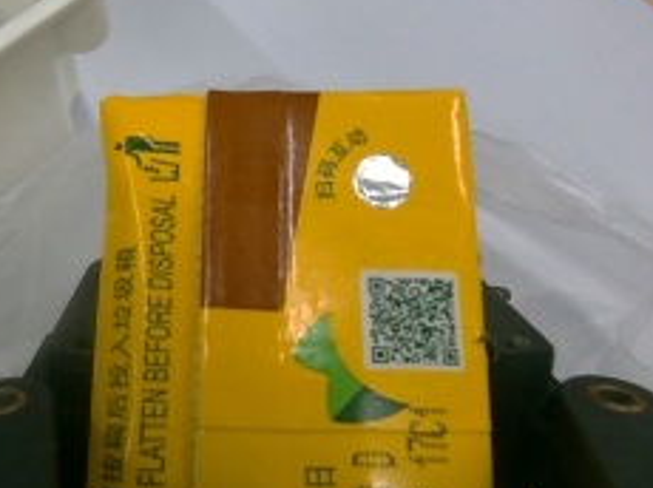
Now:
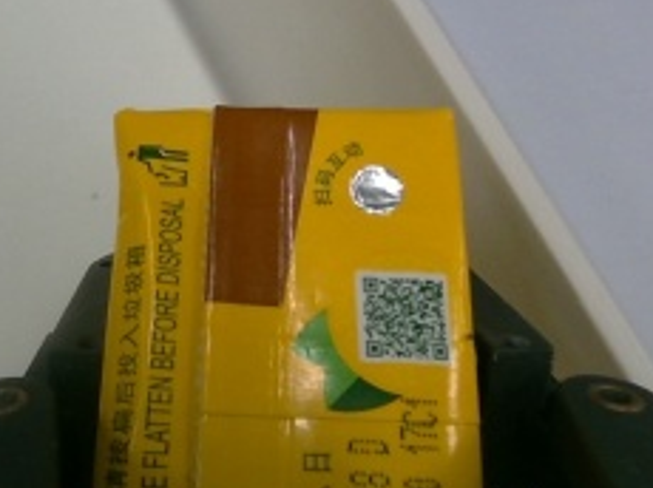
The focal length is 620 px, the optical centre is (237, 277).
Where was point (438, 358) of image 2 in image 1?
moved
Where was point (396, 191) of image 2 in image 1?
moved
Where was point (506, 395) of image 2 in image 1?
on the gripper
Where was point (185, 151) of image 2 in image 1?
moved
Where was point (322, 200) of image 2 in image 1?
moved
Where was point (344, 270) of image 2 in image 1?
moved
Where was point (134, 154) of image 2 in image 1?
moved
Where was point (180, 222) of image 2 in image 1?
moved
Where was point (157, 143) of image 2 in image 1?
moved
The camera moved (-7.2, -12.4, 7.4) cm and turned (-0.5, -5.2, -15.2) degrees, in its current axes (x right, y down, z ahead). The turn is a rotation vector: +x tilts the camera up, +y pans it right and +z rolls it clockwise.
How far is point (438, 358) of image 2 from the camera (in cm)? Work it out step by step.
Match in image 1: it moved, so can't triangulate
Depth by eye ≈ 7.3 cm
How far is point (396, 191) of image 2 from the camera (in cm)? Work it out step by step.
Match in image 1: it moved, so can't triangulate
Depth by eye ≈ 7.8 cm
